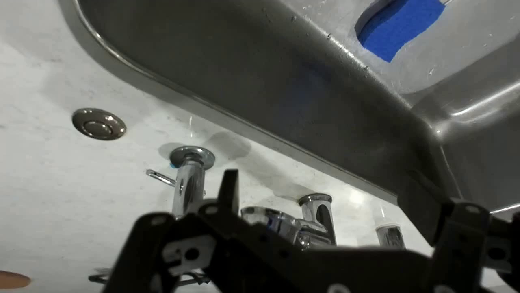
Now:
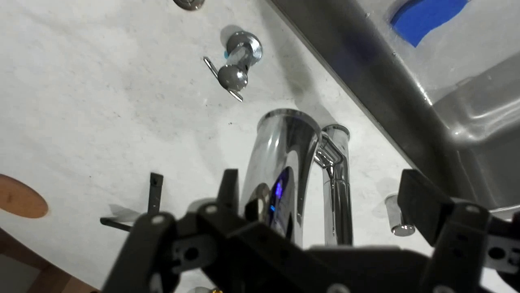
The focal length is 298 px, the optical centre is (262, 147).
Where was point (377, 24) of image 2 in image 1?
[342, 44]
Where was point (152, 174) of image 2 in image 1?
hidden
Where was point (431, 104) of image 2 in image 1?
[410, 107]
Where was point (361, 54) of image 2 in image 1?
[329, 81]
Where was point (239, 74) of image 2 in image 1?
hidden
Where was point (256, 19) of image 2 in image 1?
[198, 135]
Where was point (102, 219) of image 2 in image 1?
[90, 277]
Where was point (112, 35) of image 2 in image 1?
[24, 168]
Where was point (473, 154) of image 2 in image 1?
[458, 152]
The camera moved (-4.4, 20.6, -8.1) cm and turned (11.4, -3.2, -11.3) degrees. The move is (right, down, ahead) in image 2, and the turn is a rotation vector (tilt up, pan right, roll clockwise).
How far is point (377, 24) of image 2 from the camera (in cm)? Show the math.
In image 1: (342, 44)
Lens distortion: small
Corrected for the turn = (342, 44) rotated by (-11.4, 3.2, 11.3) degrees = (369, 124)
Shift in y = 124 − 24 = 100 px
Pixels from centre = 124 − 147 = -23 px
Depth = (focal length × move down − pixels from centre × move ahead) ÷ shift = (298 × 20.6 − (-23) × (-8.1)) ÷ 100 = (6138.8 − 186.3) ÷ 100 = 5952.5 ÷ 100 = 59.5 cm
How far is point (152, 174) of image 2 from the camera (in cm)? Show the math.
In image 1: hidden, so can't triangulate
Estimated depth ≈ 65.2 cm
